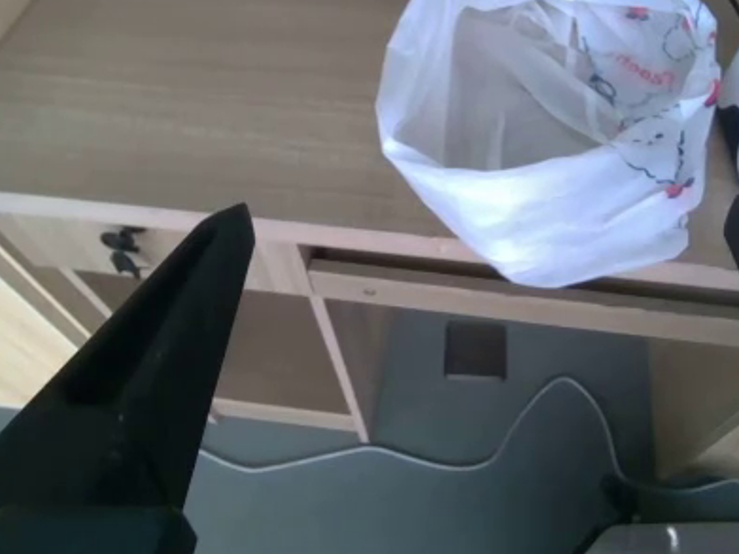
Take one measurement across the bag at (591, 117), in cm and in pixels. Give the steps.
Physical size ≈ 24.4 cm
Endpoints: (383, 78), (706, 139)
Size in the image = √((706 − 383)² + (139 − 78)²) = 329 px
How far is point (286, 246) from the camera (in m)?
0.526
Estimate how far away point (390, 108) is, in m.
0.427
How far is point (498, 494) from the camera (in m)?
1.036
